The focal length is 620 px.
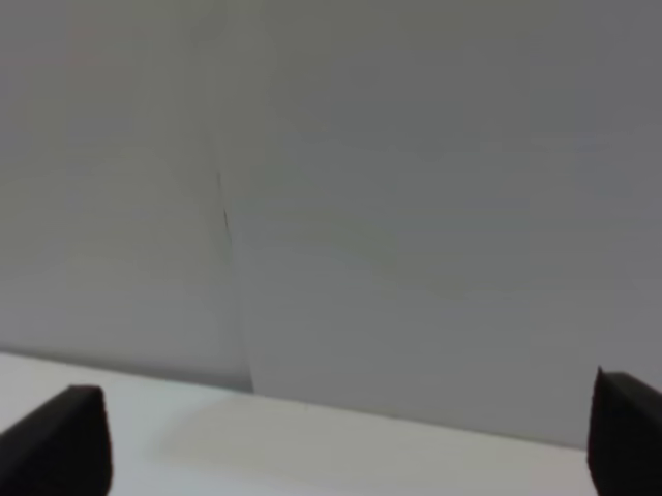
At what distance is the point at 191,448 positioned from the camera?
53.3 centimetres

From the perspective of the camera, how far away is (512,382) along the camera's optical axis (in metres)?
0.482

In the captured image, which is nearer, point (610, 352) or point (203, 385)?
point (610, 352)

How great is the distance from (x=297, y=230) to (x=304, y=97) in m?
0.114

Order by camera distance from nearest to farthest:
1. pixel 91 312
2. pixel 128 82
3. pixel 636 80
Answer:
pixel 636 80 < pixel 128 82 < pixel 91 312

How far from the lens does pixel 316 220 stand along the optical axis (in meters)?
0.498

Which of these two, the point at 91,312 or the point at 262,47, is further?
the point at 91,312

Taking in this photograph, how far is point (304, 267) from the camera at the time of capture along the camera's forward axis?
1.709 feet

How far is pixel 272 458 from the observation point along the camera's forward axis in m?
0.514

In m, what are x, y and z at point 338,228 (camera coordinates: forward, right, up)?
(0.492, 0.008, 0.018)

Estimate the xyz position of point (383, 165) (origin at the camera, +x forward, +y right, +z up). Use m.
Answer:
(0.448, 0.039, 0.062)

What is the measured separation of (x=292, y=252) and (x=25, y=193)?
11.09 inches

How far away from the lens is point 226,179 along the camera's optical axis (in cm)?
51.3

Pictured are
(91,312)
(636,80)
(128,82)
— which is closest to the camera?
(636,80)

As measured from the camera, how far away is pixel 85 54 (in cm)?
50.4

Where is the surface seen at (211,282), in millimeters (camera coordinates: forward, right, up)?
(574, -108, -28)

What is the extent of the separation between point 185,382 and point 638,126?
1.547ft

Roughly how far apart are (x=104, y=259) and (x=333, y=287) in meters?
0.244

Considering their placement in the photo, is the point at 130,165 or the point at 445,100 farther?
the point at 130,165

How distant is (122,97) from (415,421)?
0.364 m

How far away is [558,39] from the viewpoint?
14.49 inches

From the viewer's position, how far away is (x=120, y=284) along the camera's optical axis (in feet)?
2.036

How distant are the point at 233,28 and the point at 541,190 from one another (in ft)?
0.786
